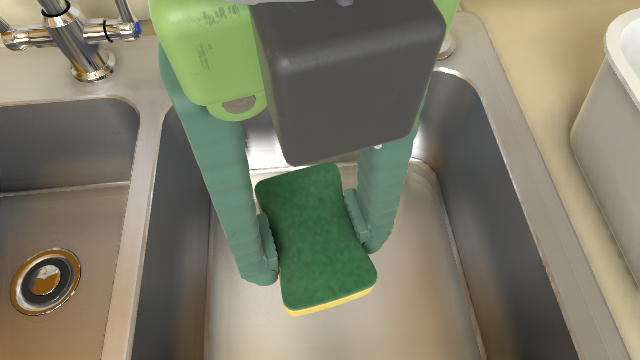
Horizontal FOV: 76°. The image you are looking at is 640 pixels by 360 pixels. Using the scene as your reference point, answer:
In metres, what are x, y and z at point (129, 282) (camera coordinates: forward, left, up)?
(0.363, 0.169, -0.091)

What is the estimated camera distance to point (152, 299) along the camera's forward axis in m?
0.383

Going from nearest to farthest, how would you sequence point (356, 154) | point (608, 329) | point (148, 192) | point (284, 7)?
point (284, 7), point (608, 329), point (148, 192), point (356, 154)

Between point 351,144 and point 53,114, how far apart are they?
1.716 feet

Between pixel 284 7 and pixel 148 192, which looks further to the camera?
pixel 148 192

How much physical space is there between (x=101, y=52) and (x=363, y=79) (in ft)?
1.641

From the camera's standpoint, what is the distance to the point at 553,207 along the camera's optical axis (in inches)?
15.31

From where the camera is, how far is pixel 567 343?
1.114ft

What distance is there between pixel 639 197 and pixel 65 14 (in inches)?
22.21

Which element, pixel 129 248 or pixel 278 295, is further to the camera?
pixel 278 295

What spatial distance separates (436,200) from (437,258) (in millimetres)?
88

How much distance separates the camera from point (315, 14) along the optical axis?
6.9 cm

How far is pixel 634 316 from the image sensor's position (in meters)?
0.341

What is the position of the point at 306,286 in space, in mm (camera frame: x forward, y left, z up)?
(260, 9, -68)

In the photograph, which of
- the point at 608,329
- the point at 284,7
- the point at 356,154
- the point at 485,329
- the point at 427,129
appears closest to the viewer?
the point at 284,7

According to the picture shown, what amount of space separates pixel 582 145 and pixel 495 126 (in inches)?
3.25

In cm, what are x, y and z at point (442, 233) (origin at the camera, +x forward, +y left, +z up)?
(56.4, -16.9, -7.4)

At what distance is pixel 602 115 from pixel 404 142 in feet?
0.943

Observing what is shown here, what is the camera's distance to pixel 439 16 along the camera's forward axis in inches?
2.72

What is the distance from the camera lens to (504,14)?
0.535 m

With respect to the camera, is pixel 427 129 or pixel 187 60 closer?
pixel 187 60

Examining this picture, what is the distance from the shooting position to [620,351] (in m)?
0.324

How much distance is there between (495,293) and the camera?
455 mm
